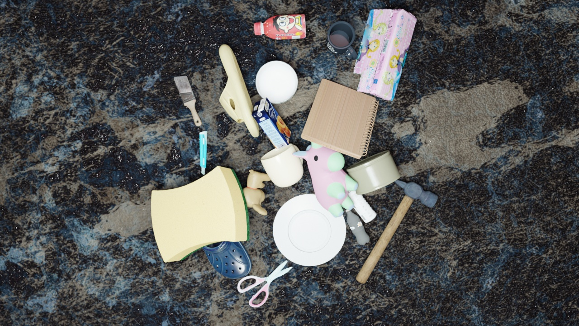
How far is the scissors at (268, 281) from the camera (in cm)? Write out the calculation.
Opposite edges: (248, 302), (292, 266)
Physical span across the line of sight ≈ 16.2 cm
Span in pixels = sqrt((292 - 248)^2 + (302 - 266)^2) = 57 px
Focal length ≈ 420 px
Distance = focal length * physical span / span in pixels = 420 * 16.2 / 57 = 119.4 cm
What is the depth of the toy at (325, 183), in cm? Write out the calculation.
Opposite edges: (311, 143), (347, 211)
Physical span across the line of sight ≈ 20.5 cm
Span in pixels = sqrt((347 - 311)^2 + (211 - 143)^2) = 77 px
Distance = focal length * physical span / span in pixels = 420 * 20.5 / 77 = 111.8 cm
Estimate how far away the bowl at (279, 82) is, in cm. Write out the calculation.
Opposite edges: (276, 60), (276, 103)
Physical span across the line of sight ≈ 11.7 cm
Span in pixels = 103 - 60 = 43 px
Distance = focal length * physical span / span in pixels = 420 * 11.7 / 43 = 114.3 cm
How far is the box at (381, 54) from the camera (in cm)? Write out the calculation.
Opposite edges: (397, 9), (373, 95)
Physical span across the line of sight ≈ 24.3 cm
Span in pixels = sqrt((397 - 373)^2 + (95 - 9)^2) = 89 px
Distance = focal length * physical span / span in pixels = 420 * 24.3 / 89 = 114.7 cm
